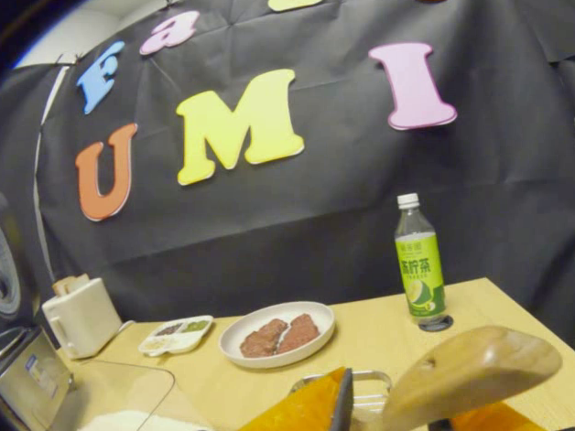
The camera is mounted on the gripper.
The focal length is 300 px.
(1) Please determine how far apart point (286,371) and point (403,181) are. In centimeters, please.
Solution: My estimate is 51.9 centimeters.
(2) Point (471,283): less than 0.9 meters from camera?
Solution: Yep.
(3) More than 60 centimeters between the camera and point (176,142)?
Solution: Yep.
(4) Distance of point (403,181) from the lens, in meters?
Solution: Roughly 0.639 meters.
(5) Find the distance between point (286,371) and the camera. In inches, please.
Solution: Point (286,371) sits about 14.0 inches away.
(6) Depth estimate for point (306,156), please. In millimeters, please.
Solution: Close to 702 millimeters.
